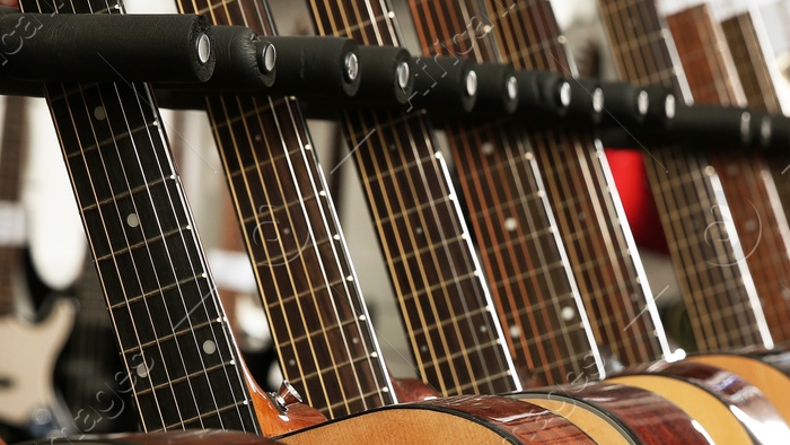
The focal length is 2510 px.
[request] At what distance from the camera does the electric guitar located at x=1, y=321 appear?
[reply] about 4.52 m
